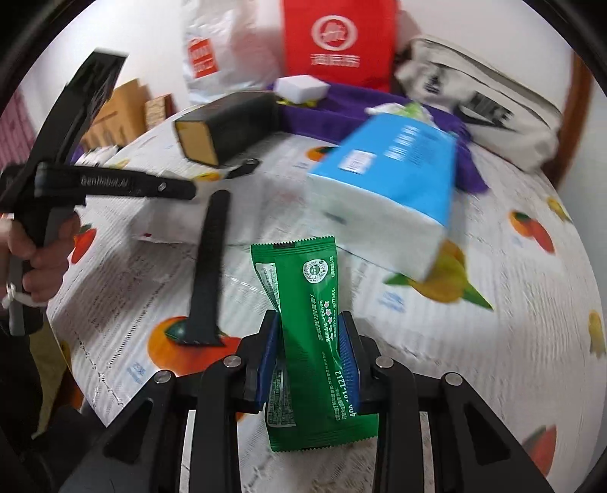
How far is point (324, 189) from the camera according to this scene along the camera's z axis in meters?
0.134

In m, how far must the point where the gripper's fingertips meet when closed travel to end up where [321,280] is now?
0.025

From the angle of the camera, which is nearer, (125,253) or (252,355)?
(252,355)

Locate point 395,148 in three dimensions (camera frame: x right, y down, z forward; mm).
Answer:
(61, -77, 144)

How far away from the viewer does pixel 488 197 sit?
8.22 inches

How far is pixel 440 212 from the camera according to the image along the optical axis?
112 millimetres

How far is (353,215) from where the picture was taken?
0.450ft

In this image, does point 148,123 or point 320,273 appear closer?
point 320,273

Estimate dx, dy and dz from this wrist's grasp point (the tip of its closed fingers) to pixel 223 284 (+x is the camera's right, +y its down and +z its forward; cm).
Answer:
(-5.8, -1.9, 2.0)

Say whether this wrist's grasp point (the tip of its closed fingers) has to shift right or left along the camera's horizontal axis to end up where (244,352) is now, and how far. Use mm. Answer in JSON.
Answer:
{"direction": "left", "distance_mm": 26}

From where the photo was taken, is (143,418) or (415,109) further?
(415,109)

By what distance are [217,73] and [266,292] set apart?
1.660ft

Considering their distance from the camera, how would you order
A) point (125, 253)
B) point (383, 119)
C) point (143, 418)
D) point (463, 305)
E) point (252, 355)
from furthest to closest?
point (383, 119), point (125, 253), point (463, 305), point (252, 355), point (143, 418)

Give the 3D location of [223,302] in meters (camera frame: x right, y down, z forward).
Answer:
(-0.055, 0.028, 0.142)

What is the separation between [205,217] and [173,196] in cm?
3.6

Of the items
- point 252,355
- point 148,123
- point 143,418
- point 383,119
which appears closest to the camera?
point 143,418

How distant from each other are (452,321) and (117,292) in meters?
0.253

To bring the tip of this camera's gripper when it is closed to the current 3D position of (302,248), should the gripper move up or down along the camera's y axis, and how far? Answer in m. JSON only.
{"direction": "up", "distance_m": 0.042}

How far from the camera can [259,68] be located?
14.74 inches

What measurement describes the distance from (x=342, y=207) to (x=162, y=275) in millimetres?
141

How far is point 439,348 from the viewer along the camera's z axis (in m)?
0.118

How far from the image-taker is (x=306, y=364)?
4.15 inches

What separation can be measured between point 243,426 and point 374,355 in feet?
0.263

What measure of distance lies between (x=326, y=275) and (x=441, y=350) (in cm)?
8.6

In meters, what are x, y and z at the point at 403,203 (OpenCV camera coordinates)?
(0.050, -0.029, 0.115)

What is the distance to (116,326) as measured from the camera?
0.126m

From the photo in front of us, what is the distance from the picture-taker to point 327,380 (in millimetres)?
101
